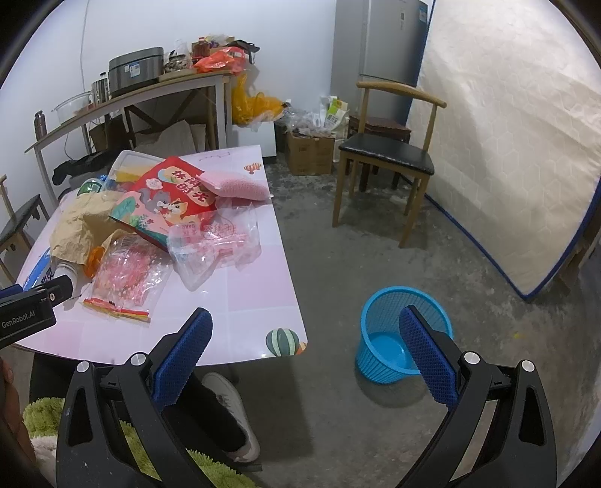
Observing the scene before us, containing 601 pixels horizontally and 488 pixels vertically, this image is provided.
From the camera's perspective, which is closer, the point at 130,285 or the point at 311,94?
the point at 130,285

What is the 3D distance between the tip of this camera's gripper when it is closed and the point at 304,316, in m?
0.650

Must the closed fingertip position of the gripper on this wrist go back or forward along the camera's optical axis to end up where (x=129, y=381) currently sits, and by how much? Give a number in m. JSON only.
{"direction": "back", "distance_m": 0.082}

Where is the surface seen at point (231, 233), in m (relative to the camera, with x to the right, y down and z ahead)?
(-0.090, -0.016, 0.272)

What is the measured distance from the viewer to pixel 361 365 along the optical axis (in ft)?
1.890

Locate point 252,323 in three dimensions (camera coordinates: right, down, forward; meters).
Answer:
(-0.049, 0.072, 0.205)

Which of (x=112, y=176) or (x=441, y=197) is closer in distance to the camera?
(x=112, y=176)

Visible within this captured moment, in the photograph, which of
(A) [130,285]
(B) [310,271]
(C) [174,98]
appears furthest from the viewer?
(C) [174,98]

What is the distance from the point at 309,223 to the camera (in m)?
1.135

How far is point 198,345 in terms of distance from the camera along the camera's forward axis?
0.286 ft

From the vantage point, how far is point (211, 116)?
1278mm

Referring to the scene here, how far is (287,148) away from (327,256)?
0.938 metres

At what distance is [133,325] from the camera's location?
183 millimetres

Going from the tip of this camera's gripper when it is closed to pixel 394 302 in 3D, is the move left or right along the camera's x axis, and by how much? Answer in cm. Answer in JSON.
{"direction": "right", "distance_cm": 25.1}

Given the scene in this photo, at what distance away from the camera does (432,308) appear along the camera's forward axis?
54.3 cm

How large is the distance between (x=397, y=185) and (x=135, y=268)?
64.28 inches

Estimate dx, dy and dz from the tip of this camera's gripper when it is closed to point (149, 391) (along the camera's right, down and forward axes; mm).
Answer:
(-49, 8, -81)

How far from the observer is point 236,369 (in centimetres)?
59.5

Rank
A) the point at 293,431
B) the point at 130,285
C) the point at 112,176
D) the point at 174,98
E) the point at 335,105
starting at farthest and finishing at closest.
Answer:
the point at 335,105, the point at 174,98, the point at 293,431, the point at 112,176, the point at 130,285

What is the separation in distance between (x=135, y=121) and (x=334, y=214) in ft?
5.939

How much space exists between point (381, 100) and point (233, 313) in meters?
1.800

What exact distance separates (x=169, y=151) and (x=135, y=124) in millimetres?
785

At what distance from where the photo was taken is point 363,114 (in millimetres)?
994

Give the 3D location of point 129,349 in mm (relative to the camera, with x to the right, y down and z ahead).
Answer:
(-176, 102, 163)

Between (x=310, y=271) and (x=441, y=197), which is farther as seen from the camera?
(x=441, y=197)

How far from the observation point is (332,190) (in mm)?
1392

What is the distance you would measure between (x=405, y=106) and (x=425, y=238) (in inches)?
43.68
